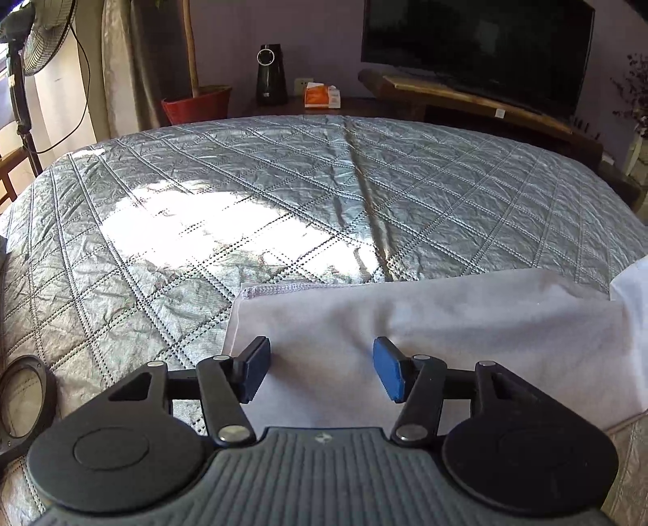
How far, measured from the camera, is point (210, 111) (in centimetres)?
83.0

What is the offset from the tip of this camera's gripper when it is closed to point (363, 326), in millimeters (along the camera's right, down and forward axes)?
(25, -3, 42)

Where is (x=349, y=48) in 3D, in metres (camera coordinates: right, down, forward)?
(0.120, -0.995, 1.018)

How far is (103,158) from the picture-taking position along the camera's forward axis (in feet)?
1.234

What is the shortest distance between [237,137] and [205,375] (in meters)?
0.393

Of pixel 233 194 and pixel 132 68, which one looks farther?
pixel 132 68

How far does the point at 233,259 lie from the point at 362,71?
123.3 cm

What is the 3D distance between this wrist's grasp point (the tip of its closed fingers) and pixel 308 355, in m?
0.036

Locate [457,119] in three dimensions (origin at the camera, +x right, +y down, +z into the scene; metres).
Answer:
(0.487, -0.553, 0.873)

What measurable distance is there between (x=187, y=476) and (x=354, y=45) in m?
1.433

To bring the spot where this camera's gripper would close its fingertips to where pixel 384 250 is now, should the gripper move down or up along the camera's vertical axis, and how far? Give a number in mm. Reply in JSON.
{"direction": "up", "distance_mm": 52}

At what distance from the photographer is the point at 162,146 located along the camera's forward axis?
38.4 cm

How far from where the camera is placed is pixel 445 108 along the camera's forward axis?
2.707 ft

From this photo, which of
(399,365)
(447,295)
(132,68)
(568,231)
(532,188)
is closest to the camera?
(399,365)

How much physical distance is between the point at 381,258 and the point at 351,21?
1293 millimetres

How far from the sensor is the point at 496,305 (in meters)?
0.181

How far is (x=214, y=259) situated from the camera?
21.5 centimetres

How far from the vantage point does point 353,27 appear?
3.095ft

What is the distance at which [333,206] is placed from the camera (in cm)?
26.5

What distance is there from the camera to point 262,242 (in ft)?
0.751

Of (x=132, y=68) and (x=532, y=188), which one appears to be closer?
(x=532, y=188)

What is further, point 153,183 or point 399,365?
point 153,183

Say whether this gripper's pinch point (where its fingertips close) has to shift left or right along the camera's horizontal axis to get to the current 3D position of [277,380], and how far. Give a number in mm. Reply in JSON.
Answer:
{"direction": "left", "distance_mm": 24}

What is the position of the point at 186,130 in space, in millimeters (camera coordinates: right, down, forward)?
(-235, -247, 429)

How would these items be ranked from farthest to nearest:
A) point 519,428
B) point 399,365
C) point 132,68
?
1. point 132,68
2. point 399,365
3. point 519,428

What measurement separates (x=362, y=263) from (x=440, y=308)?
6.6 centimetres

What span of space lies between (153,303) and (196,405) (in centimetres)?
8.5
